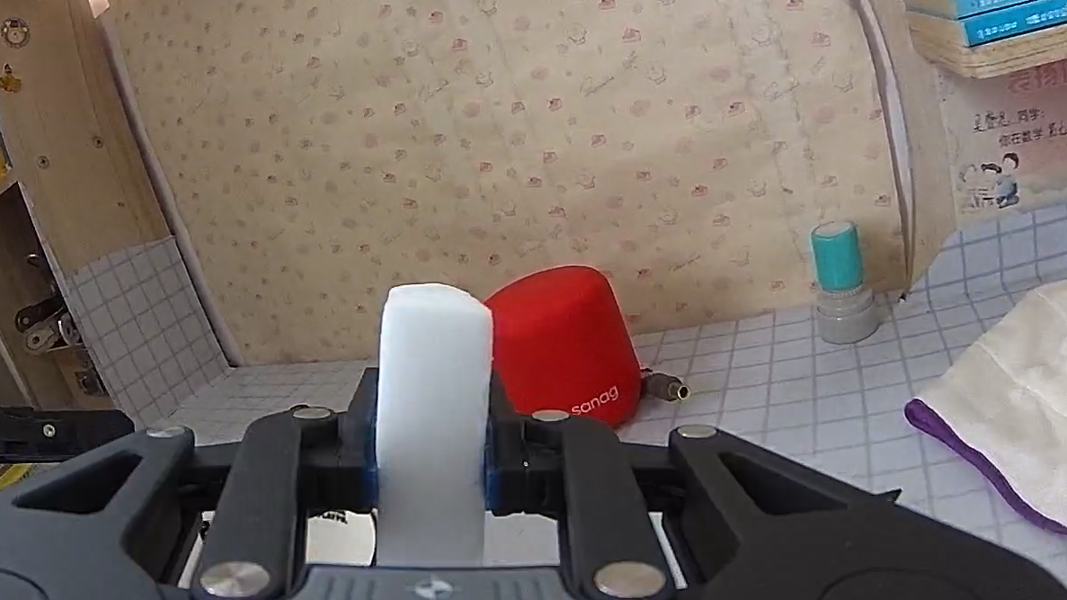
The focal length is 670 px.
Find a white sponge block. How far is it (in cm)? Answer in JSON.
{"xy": [436, 334], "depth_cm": 10.0}
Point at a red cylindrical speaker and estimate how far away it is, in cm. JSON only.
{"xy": [561, 337], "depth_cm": 32.2}
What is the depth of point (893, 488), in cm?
20.7
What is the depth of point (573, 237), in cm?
43.8
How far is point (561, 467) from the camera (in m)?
0.09
